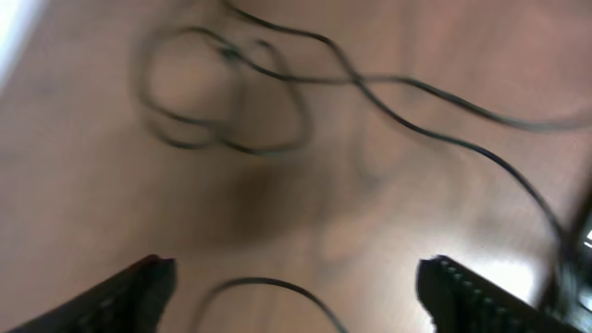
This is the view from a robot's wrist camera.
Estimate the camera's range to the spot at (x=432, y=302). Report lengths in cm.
9 cm
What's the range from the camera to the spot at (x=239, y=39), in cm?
34 cm
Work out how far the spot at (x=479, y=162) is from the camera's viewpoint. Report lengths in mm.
265 mm
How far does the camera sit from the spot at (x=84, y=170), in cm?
38 cm
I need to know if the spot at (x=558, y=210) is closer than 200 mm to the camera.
Nope
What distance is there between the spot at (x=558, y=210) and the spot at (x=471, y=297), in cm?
24 cm
